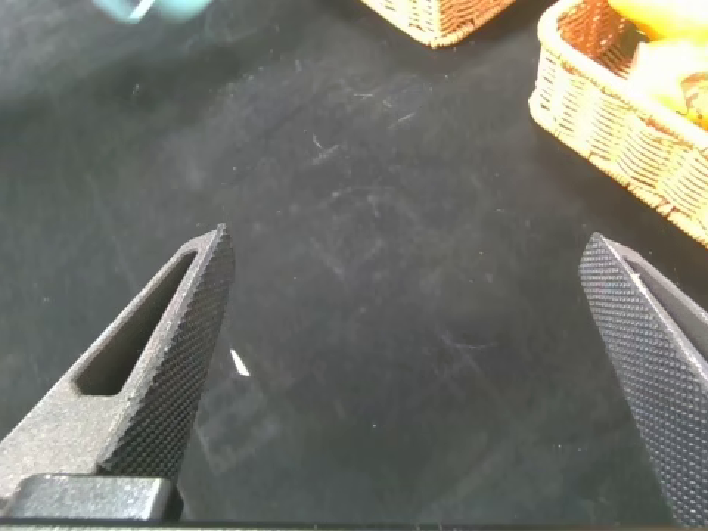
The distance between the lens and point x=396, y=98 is thirty-eight centimetres.
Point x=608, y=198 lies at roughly thirty centimetres from the camera.
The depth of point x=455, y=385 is twenty-seven centimetres.
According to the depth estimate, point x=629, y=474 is twenty-three centimetres from the camera.
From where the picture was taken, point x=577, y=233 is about twenty-nine centimetres away.
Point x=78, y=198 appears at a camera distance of forty-two centimetres.
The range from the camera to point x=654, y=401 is eight centimetres.
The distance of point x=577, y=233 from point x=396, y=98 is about eighteen centimetres.
